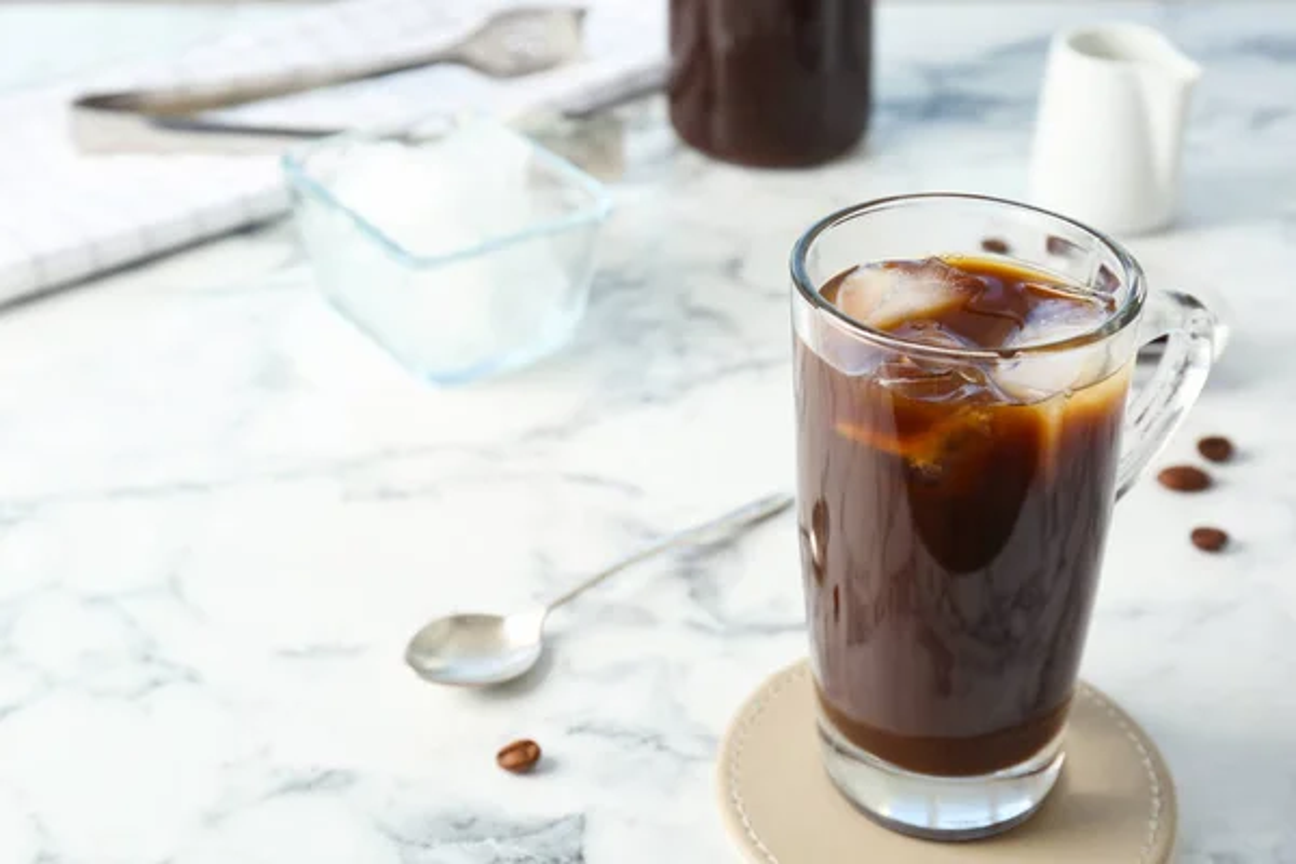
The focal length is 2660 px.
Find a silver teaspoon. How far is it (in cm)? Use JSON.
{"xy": [523, 629], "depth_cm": 68.1}
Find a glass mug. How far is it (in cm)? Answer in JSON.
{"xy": [964, 510], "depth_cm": 58.8}
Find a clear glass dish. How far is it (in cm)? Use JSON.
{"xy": [452, 245], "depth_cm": 78.6}
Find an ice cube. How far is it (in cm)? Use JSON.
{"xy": [903, 292], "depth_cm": 60.2}
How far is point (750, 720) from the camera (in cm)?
65.0
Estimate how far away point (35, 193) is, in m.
0.881
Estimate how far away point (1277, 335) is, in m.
0.805
